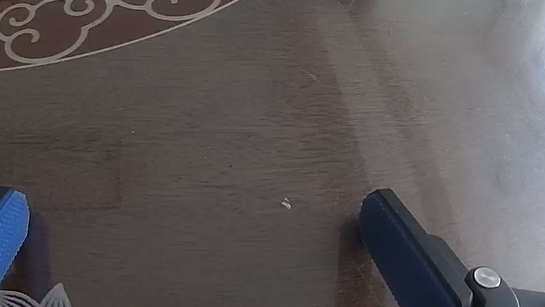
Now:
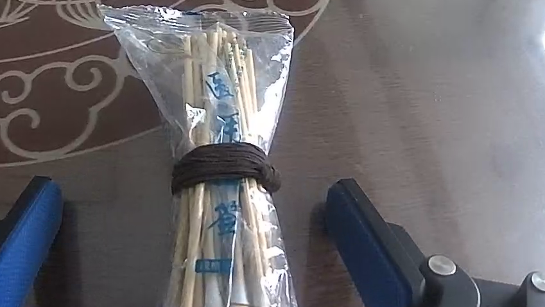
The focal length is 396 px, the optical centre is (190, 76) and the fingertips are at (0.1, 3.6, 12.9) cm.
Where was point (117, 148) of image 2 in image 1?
[102, 53]
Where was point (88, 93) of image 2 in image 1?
[82, 17]
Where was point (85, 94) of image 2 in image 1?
[79, 17]
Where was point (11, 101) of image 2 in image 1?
[17, 24]
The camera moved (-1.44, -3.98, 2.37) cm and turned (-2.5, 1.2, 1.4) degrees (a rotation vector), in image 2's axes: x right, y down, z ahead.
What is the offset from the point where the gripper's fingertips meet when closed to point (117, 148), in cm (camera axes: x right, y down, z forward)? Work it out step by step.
Same point in image 1: (102, 53)
Lens distortion: small
With the camera's turn undone = (102, 53) rotated by (2.5, -1.2, -1.4) degrees = (92, 38)
Disparity in y = 38 - 148 = -110 px
Pixels from centre = 38 - 76 = -38 px
Depth = (focal length · move down - pixels from centre · move ahead) / disparity = (396 · (-3.98) - (-38) · 2.37) / (-110) = (-1576.08 - (-90.06)) / (-110) = -1486.02 / (-110) = 13.5 cm
Right of the camera = (x - centre x) · depth / focal length = (117 - 190) · 13.5 / 396 = -2.5 cm
Down from the camera = (y - centre y) · depth / focal length = (148 - 76) · 13.5 / 396 = 2.5 cm
Offset = (right, down, depth) - fingertips = (-2.5, 2.5, 13.5) - (0.1, 3.6, 12.9) = (-2.6, -1.1, 0.6) cm
Would the fingertips close on that exact spot? maybe
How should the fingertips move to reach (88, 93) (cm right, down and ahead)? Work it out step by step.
Same point in image 1: (82, 17)
Lens distortion: small
With the camera's turn undone = (82, 17) rotated by (2.5, -1.2, -1.4) degrees = (71, 2)
Disparity in y = 2 - 93 = -91 px
Pixels from centre = 2 - 76 = -74 px
Depth = (focal length · move down - pixels from centre · move ahead) / disparity = (396 · (-3.98) - (-74) · 2.37) / (-91) = (-1576.08 - (-175.38)) / (-91) = -1400.7 / (-91) = 15.4 cm
Right of the camera = (x - centre x) · depth / focal length = (88 - 190) · 15.4 / 396 = -4.0 cm
Down from the camera = (y - centre y) · depth / focal length = (93 - 76) · 15.4 / 396 = 0.7 cm
Offset = (right, down, depth) - fingertips = (-4.0, 0.7, 15.4) - (0.1, 3.6, 12.9) = (-4.1, -2.9, 2.5) cm
Would the fingertips close on that exact spot? no
